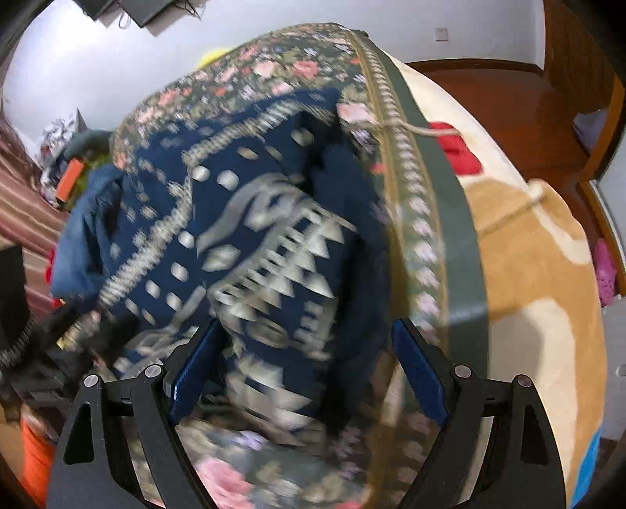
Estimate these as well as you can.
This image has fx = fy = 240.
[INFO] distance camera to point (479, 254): 118 mm
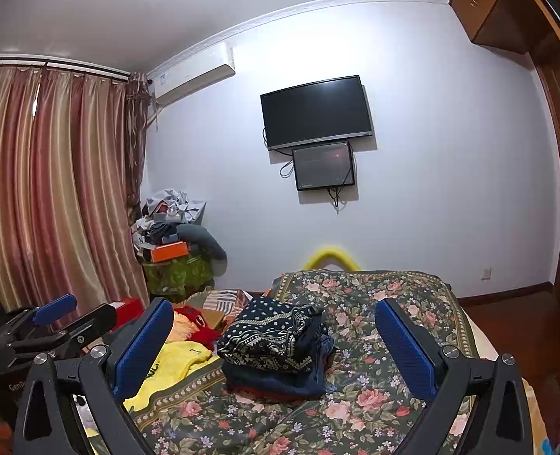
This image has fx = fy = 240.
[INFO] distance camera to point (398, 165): 1335 mm
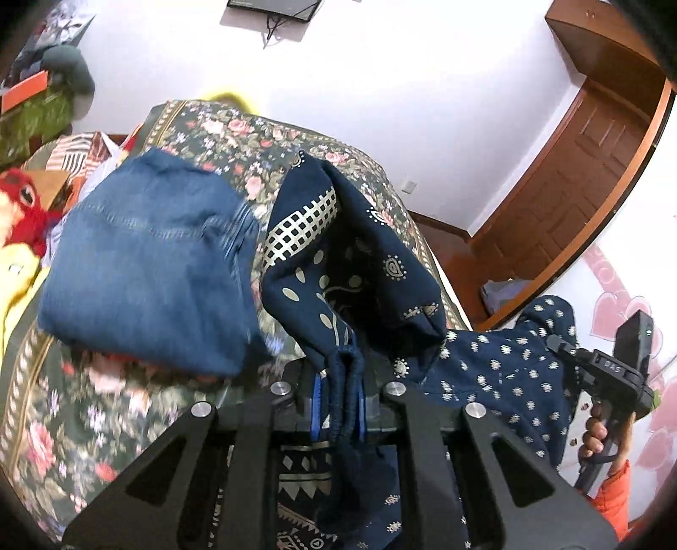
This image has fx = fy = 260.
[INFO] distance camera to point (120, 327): 161 mm
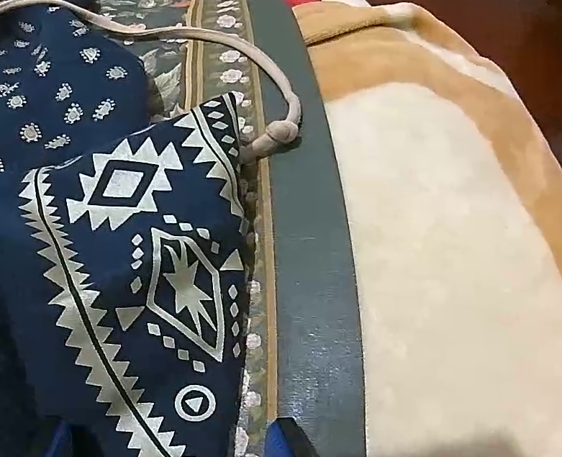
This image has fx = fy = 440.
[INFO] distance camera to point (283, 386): 121 mm
